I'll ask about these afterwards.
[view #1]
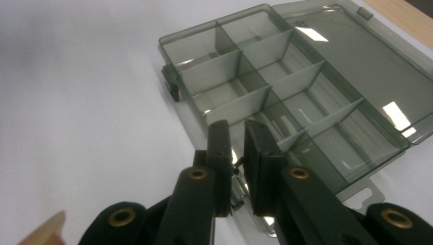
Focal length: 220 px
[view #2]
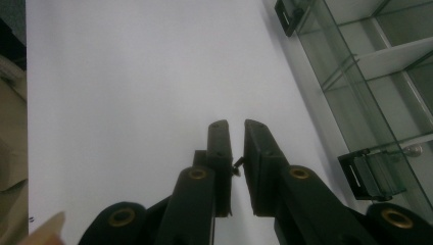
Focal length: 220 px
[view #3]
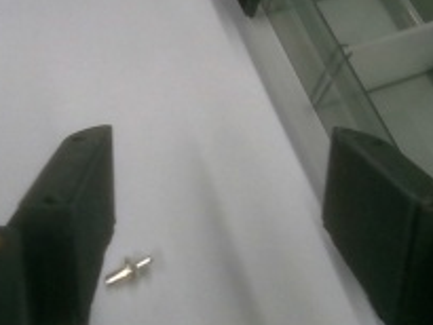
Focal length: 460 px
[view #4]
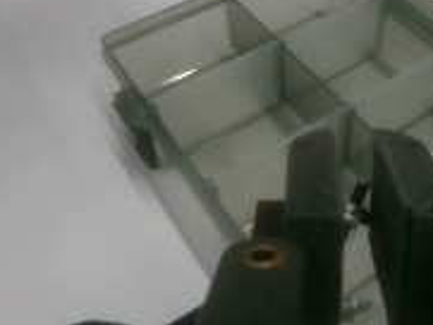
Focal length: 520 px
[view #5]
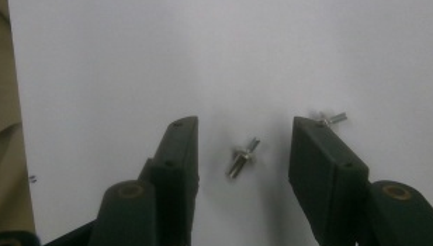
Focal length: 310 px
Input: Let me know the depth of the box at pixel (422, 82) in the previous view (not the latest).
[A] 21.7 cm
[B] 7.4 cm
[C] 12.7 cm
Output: [A]
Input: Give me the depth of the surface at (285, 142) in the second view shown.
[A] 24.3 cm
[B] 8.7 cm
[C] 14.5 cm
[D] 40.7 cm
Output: [C]
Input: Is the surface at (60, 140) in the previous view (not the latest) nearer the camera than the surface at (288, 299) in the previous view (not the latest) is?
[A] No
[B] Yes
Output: [A]
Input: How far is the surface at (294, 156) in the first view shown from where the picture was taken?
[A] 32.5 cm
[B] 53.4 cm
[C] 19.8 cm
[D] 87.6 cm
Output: [C]
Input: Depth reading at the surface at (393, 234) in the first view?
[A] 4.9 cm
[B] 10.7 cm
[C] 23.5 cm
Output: [A]
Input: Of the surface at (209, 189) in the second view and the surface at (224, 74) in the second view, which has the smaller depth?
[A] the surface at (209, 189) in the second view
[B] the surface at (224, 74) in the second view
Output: [A]
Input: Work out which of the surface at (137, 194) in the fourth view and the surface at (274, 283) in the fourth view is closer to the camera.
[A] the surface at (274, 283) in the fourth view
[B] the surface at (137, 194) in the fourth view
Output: [A]
